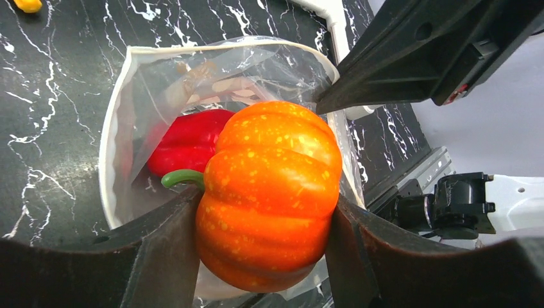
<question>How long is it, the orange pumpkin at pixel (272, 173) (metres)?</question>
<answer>0.076 metres</answer>
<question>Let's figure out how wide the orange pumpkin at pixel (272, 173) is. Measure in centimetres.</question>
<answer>4.9 centimetres</answer>
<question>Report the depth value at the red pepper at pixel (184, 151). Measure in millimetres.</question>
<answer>232 millimetres</answer>
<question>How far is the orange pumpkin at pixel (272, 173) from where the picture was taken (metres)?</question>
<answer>0.093 metres</answer>
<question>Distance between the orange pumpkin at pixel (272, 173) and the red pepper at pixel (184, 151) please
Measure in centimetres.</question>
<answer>15.6 centimetres</answer>
